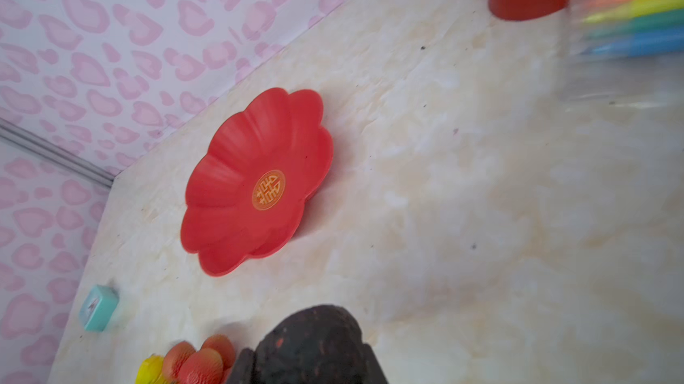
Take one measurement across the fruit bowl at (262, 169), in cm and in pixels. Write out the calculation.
Physical size: about 24.4 cm
Edges: (205, 272), (304, 90)
Size in pixels = sqrt((304 - 205)^2 + (272 - 90)^2) = 207 px
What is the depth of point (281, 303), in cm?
30.5
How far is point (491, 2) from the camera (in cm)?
29.2
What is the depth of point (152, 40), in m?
0.540
